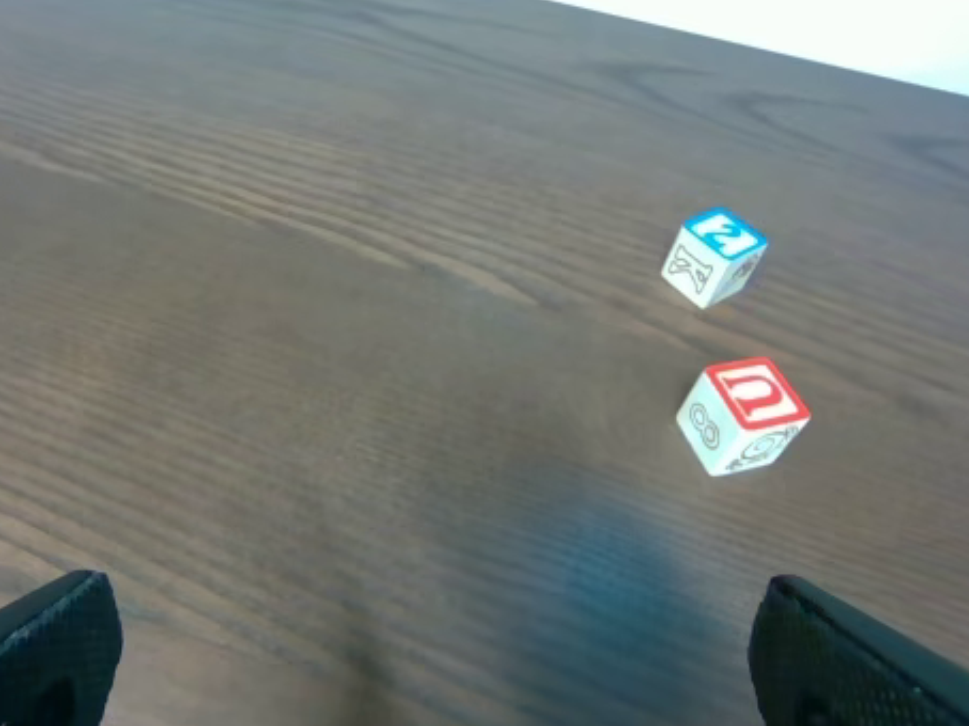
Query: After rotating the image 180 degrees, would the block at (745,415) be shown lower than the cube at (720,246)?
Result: no
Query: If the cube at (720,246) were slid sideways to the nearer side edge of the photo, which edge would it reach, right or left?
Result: right
